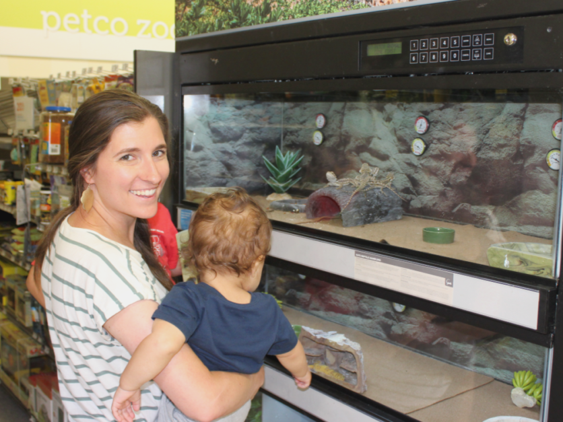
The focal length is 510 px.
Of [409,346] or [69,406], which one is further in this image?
[409,346]

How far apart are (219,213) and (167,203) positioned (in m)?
0.84

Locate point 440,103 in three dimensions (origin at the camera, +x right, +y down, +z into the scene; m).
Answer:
(0.40, -0.27, 1.28)

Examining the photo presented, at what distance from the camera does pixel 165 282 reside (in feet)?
4.40

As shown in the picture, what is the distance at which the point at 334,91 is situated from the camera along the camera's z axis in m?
1.41

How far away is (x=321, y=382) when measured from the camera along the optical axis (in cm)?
153

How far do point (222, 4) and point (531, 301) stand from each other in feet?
4.22

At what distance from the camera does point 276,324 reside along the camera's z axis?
4.07 feet

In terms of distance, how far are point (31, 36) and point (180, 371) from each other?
5.34 meters

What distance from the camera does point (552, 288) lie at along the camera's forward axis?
1.00m

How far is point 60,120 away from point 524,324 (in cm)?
233

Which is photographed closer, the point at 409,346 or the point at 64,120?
the point at 409,346

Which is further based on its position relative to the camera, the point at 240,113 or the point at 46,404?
the point at 46,404

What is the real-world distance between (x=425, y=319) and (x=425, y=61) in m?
0.75

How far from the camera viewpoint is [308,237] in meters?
1.49

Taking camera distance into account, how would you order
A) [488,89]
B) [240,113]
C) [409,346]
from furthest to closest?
[240,113], [409,346], [488,89]

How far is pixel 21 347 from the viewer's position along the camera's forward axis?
10.3 feet

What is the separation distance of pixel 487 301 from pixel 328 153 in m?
0.80

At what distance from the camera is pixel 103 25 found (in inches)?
220

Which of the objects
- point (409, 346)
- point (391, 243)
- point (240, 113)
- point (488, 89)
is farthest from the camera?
point (240, 113)

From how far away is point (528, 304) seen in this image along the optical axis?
1.01m

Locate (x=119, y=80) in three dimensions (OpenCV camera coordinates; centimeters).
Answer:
(-79, -64, 252)

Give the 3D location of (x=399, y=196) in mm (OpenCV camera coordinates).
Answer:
(343, -43, 1480)
